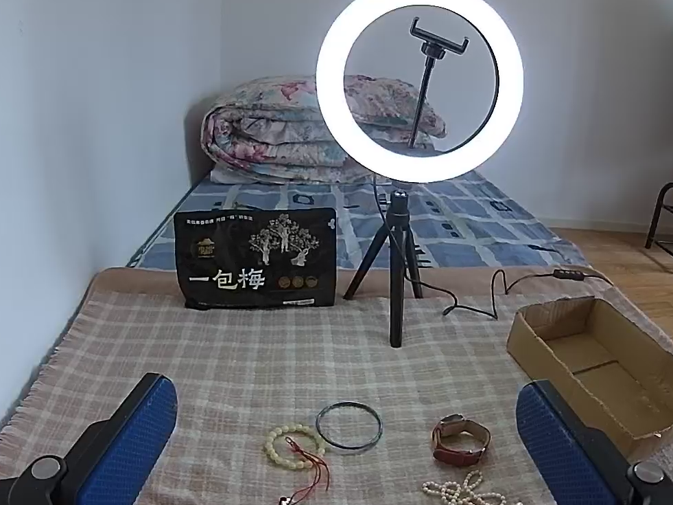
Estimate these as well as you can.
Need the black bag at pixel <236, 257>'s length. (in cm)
23.4cm

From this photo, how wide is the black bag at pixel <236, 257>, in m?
0.141m

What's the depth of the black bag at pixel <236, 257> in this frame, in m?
0.593m

